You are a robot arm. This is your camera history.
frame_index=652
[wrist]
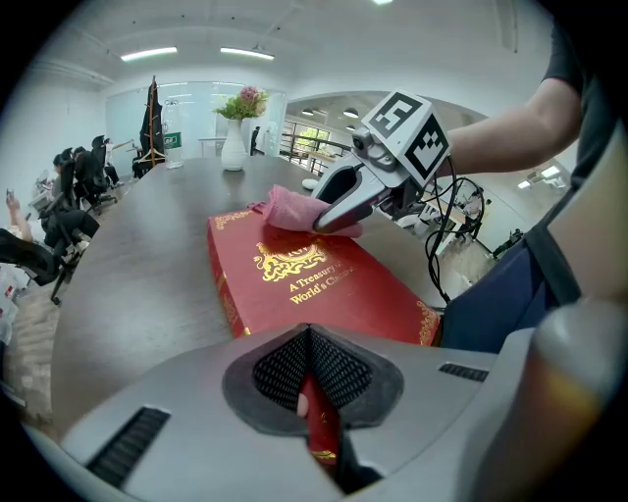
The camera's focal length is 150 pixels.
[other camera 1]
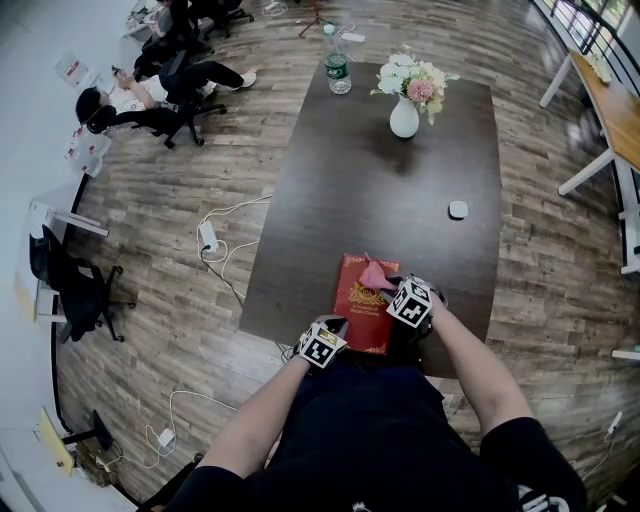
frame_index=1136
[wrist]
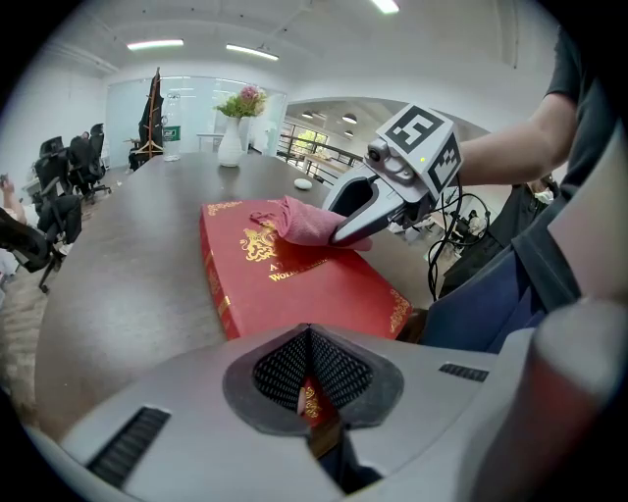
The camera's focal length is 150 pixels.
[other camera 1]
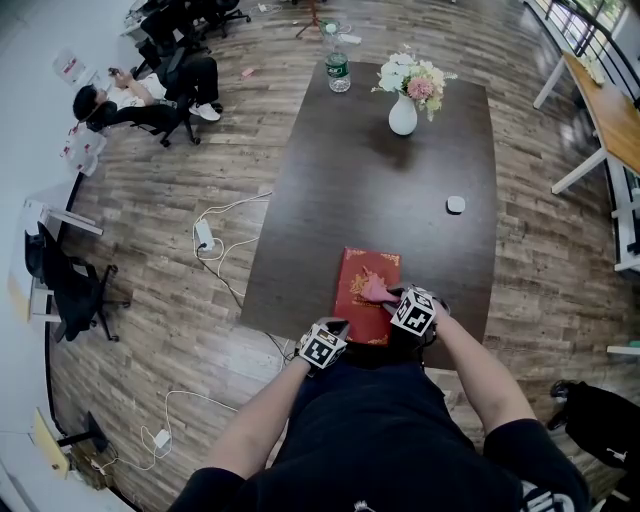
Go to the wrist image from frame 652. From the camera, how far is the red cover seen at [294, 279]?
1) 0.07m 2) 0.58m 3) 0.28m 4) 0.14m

4

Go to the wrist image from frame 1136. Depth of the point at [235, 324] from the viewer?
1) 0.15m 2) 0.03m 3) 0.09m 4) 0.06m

3

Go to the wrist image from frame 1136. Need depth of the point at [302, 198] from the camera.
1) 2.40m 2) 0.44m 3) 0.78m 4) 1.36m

2

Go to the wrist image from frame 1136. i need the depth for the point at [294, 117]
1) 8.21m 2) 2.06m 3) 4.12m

3

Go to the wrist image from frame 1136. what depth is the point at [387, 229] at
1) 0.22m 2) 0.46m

2

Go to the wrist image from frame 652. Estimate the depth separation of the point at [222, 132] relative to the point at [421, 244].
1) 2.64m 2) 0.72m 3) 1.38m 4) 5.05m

1

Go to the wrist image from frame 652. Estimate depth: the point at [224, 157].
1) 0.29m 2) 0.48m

2

